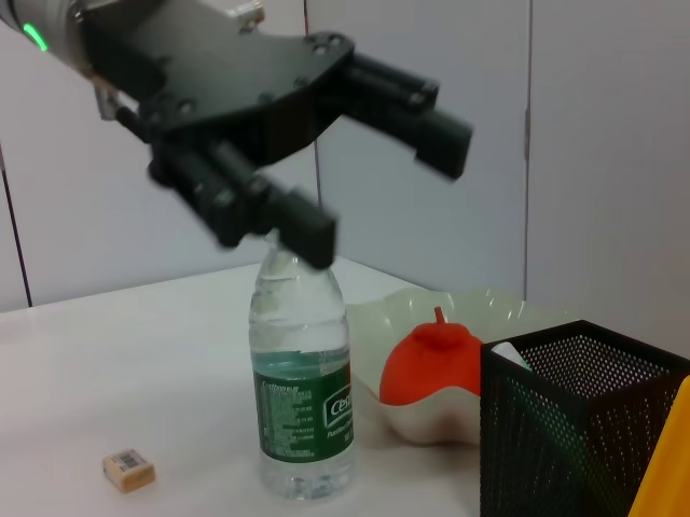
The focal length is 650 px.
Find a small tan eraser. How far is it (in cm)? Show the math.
Pixel: (130, 473)
Edges: (109, 478), (147, 462)
Span in pixels = √((147 - 109)² + (478 - 462)²) = 41 px
Real span ≈ 2.6 cm
Distance from the camera = focal length × real span / span in pixels = 650 × 2.6 / 41 = 41.2 cm
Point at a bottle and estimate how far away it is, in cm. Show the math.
Pixel: (298, 323)
Edges: (255, 370), (349, 365)
Span in pixels = √((349 - 255)² + (370 - 365)²) = 94 px
Real span ≈ 5.5 cm
Distance from the camera = focal length × real span / span in pixels = 650 × 5.5 / 94 = 38.0 cm
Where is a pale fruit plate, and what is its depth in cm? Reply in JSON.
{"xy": [444, 417], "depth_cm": 41.2}
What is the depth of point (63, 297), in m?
0.823
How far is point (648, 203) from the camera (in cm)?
50.6
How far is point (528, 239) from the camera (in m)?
0.621
